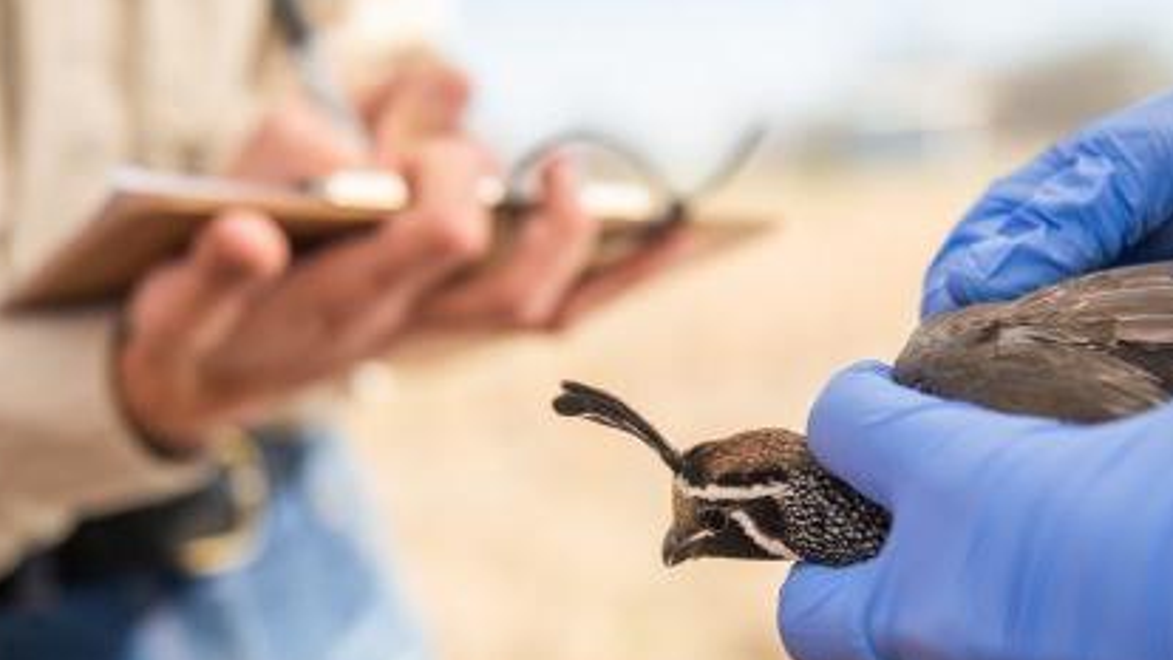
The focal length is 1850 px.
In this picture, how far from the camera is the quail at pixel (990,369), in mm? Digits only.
460
